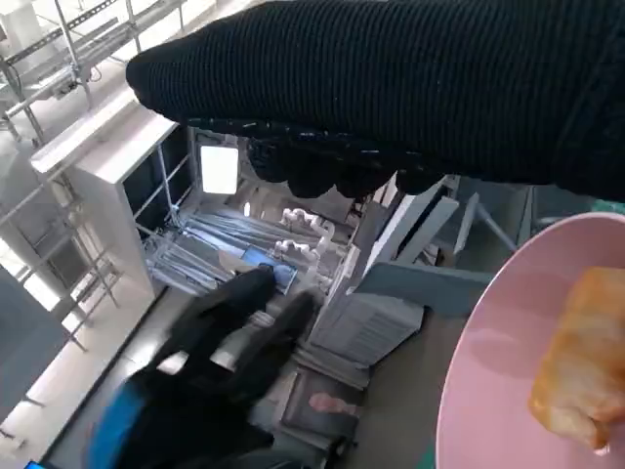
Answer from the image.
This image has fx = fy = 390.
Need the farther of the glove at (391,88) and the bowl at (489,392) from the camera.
the bowl
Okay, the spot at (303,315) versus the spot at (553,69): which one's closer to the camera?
the spot at (553,69)
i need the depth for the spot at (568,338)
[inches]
approximately 8.6 in
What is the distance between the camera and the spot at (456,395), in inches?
approximately 10.5 in
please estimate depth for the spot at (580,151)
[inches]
approximately 2.5 in
